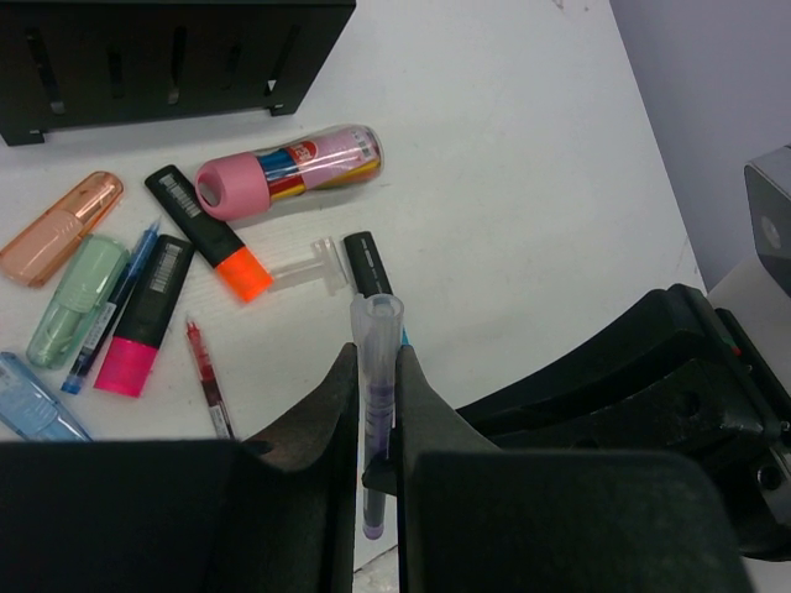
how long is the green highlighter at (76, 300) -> 8.5 cm
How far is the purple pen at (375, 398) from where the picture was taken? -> 14.9 cm
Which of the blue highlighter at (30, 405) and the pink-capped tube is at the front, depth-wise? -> The blue highlighter
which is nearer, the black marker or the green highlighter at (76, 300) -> The green highlighter
